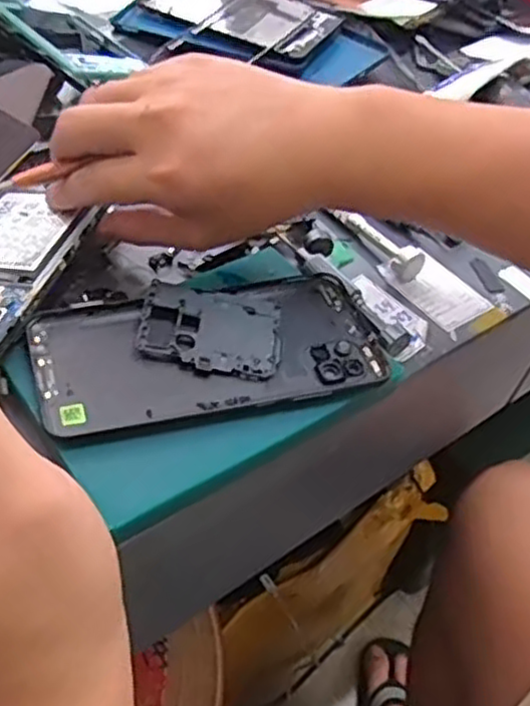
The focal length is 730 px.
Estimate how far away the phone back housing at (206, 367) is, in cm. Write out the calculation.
Edges: (33, 381), (371, 326)
Real span ≈ 16.3 cm
Span in pixels = sqrt((371 - 33)^2 + (381 - 326)^2) = 342 px
Depth = focal length * real span / span in pixels = 730 * 16.3 / 342 = 34.8 cm
